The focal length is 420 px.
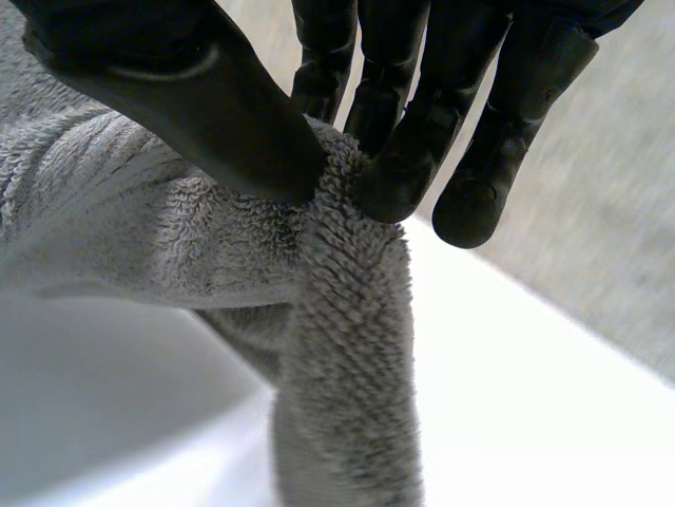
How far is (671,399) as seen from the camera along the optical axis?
1.755 ft

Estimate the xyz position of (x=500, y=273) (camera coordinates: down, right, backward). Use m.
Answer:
(0.036, 0.262, -0.651)

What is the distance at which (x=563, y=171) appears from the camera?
56.9cm

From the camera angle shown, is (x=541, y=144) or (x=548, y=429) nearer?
(x=548, y=429)

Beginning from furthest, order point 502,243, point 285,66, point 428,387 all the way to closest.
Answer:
point 285,66 > point 502,243 > point 428,387

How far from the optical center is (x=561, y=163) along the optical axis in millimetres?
568

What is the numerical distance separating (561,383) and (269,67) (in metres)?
0.722

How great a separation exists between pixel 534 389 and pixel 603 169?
0.309 meters

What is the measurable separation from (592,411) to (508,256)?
0.840 feet

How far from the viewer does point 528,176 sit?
596mm

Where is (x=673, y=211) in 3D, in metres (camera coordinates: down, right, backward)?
(-0.048, 0.424, -0.513)

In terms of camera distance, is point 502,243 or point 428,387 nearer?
point 428,387

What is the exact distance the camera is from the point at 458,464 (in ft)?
1.060

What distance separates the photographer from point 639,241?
1.774ft

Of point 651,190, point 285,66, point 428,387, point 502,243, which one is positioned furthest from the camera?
point 285,66

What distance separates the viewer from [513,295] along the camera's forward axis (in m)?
0.607

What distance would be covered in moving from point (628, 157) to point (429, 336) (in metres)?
0.353

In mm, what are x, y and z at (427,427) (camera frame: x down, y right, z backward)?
(147, 78, -343)

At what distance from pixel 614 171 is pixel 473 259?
0.727 feet

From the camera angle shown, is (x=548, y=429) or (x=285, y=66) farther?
(x=285, y=66)

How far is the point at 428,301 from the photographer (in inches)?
19.99

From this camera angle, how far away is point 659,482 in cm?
39.6

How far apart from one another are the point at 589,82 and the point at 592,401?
39.2 cm
